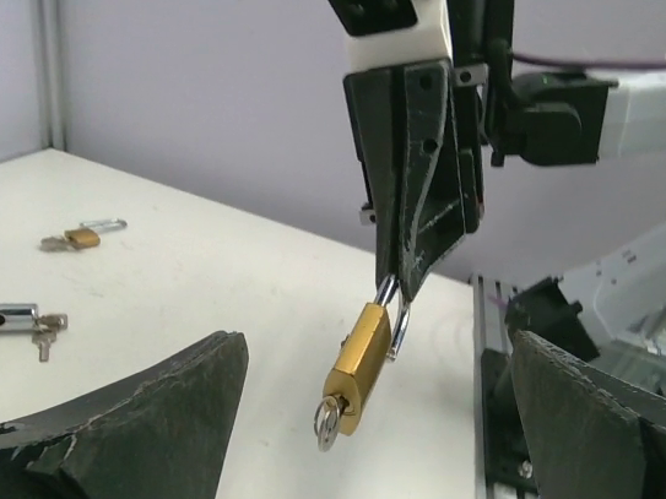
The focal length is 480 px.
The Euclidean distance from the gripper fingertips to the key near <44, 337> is 413 mm.
